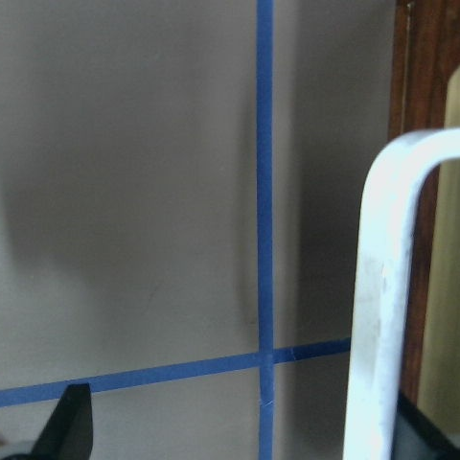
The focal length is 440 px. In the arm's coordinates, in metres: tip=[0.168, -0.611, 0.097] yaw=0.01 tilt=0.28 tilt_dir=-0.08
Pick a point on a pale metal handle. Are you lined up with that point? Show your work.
Pale metal handle: pixel (384, 287)
Spot straight below the gripper: (163, 308)
Gap right in the image: about 0.041 m
Gap up in the image: about 0.043 m
Image right, in the arm's axes = (cos(yaw), sin(yaw)) = (cos(0.01), sin(0.01)) = (1.000, 0.010)
Image up, in the arm's axes = (-sin(yaw), cos(yaw)) = (-0.010, 1.000)
Move = gap right * image right + gap up * image up = 0.041 * (1.000, 0.010) + 0.043 * (-0.010, 1.000) = (0.041, 0.043) m
New position = tip + move = (0.168, -0.611) + (0.041, 0.043) = (0.209, -0.568) m
Distance to move = sqrt(0.041^2 + 0.043^2) = 0.059 m
Lined up (within 0.02 m)? 0.059 >= 0.02, so no
